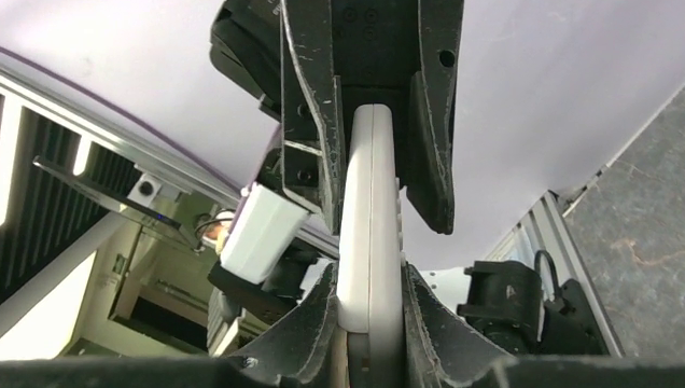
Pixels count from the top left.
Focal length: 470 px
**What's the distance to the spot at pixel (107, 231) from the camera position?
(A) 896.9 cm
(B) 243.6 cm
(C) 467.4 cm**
C

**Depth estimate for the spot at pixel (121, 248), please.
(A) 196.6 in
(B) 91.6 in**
A

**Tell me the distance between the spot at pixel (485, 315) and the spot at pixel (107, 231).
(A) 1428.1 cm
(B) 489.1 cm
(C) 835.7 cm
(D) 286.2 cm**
B

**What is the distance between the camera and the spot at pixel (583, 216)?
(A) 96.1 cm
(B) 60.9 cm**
B

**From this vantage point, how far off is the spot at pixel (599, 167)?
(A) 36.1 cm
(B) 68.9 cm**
B

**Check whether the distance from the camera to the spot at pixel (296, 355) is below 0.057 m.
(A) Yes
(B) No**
B

